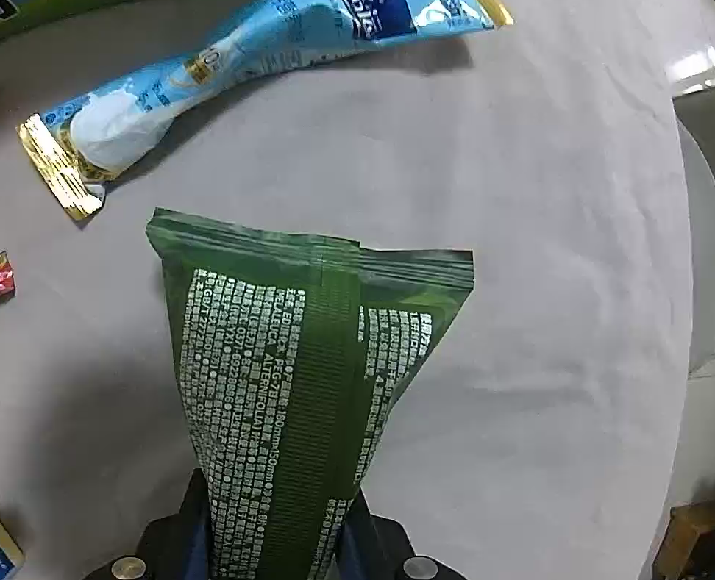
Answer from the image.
- Quick one: depth of the white cloth at 534,234?
- around 15.4 cm
- How far does the green packet at 299,396 lie from the point of view of this shot?
- around 9.0 cm
- When you look at this photo, can you tell me which of the two, the spot at 588,92 or the spot at 65,378, is positioned farther away from the camera that took it?
- the spot at 588,92
- is the spot at 243,487 further away than 3.7 cm from cam
- yes
- Could you estimate how far the spot at 470,564 is from the camera?
- around 15.1 cm
- Work out how far the white cloth at 534,234 is from the spot at 243,487.
- around 12.7 cm
- how far is the green packet at 299,396 from the spot at 470,564 in real life
- around 12.0 cm
